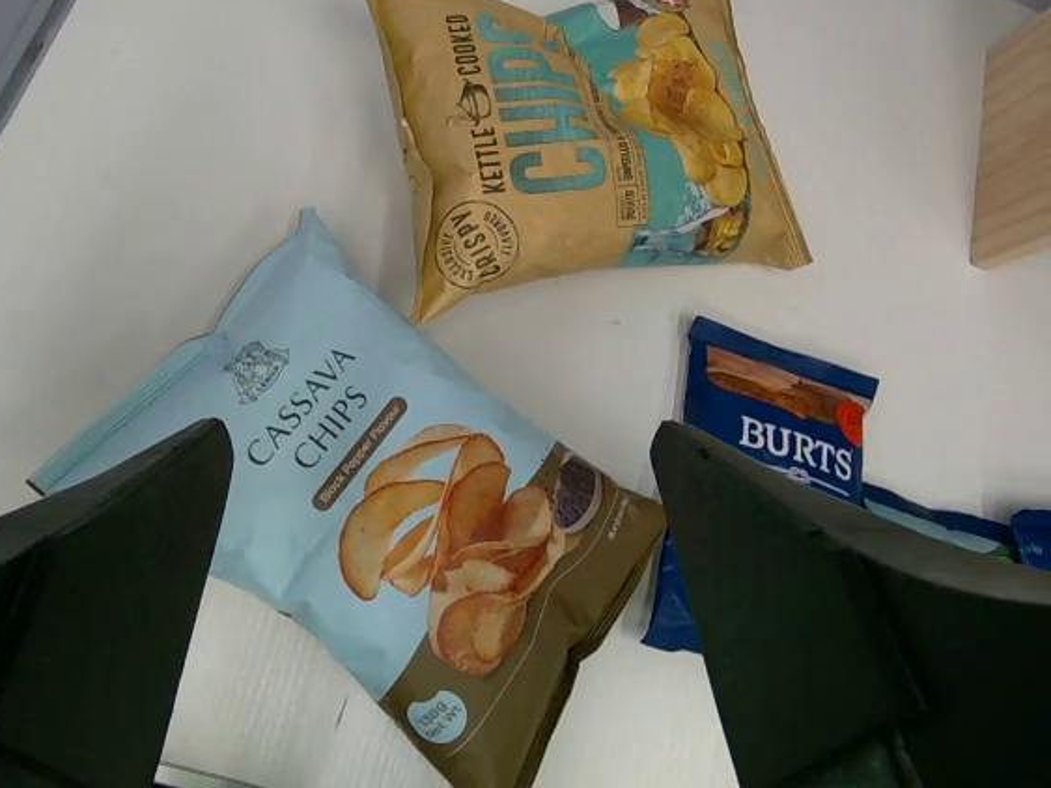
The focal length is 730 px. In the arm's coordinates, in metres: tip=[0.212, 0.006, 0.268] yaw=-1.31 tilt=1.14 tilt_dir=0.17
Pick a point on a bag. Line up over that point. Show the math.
Bag: at (579, 139)
Where the gripper would land: (366, 497)
Gap right in the image ≈ 0.103 m
Gap up in the image ≈ 0.189 m
Image right, in the arm's axes = (cos(yaw), sin(yaw)) = (cos(-1.31), sin(-1.31)) = (0.258, -0.966)
Image up, in the arm's axes = (-sin(yaw), cos(yaw)) = (0.966, 0.258)
Move = gap right · image right + gap up · image up = 0.103 · (0.258, -0.966) + 0.189 · (0.966, 0.258) = (0.209, -0.051) m
Goal = tip + move = (0.212, 0.006) + (0.209, -0.051) = (0.421, -0.045) m
Distance to move = √(0.209² + (-0.051)²) = 0.215 m
Lined up before the move (within 0.02 m)? 0.215 ≥ 0.02, so no
